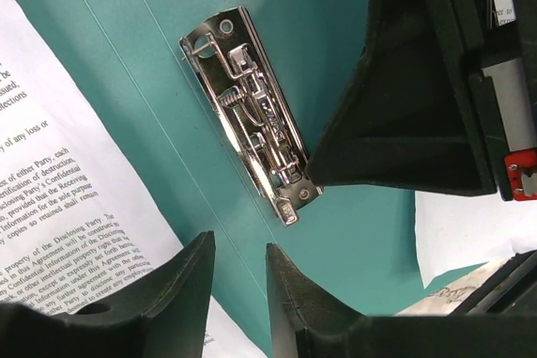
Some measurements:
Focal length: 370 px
> Longest visible extent of the silver metal clip?
It measures roughly 9.8 cm.
> To grasp the silver metal clip, what opening width is needed?
My estimate is 3.0 cm.
> Along the viewing direction, how far away is the silver metal clip?
Approximately 15.8 cm.
